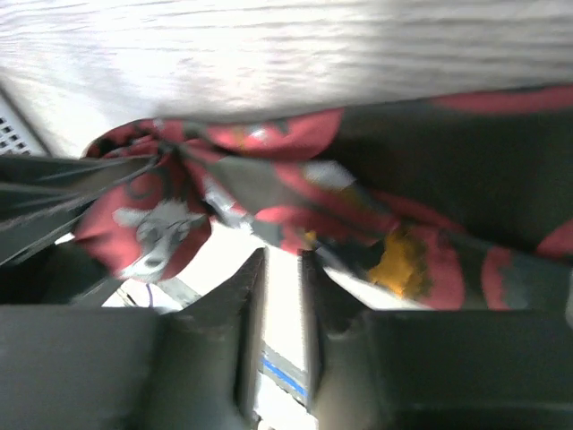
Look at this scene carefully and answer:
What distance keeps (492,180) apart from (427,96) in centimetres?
2.4

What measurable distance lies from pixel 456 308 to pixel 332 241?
0.04 metres

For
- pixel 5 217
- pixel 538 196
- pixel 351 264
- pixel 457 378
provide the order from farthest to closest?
pixel 5 217, pixel 351 264, pixel 538 196, pixel 457 378

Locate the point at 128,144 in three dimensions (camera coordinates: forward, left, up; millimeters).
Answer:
(186, 85, 37)

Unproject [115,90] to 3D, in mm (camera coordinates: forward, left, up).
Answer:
(188, 93, 67)

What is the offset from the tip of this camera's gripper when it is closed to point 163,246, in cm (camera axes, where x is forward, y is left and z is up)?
(1.8, 5.7, 0.3)

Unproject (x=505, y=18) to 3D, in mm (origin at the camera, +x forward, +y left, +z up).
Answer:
(61, -38, 34)

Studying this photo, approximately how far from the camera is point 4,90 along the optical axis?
0.37m

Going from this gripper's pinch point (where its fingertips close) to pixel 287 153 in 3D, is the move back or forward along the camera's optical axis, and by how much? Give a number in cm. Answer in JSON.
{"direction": "back", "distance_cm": 3.4}

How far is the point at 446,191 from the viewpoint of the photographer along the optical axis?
89 mm

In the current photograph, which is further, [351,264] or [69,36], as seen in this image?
[69,36]

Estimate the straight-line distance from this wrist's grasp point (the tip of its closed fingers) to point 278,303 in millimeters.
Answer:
89

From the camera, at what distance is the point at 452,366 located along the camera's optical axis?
0.03 m

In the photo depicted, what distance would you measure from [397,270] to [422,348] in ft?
0.27

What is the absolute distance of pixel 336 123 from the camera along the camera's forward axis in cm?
9.7

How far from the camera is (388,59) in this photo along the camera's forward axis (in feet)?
0.26

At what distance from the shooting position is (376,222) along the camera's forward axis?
105 millimetres

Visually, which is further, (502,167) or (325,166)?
(325,166)

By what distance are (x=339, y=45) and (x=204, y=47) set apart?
55 mm

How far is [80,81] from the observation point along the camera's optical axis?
213 mm

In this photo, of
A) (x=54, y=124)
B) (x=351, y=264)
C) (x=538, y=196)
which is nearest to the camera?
(x=538, y=196)

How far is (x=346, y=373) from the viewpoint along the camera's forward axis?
0.05 m

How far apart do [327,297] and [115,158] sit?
13.9cm

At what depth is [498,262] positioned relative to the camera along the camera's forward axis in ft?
0.29

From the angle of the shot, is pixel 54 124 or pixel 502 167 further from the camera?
pixel 54 124

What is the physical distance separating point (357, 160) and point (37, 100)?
1.100 ft

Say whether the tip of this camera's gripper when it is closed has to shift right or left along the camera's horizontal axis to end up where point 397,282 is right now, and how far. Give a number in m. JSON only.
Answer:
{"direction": "right", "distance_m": 0.039}
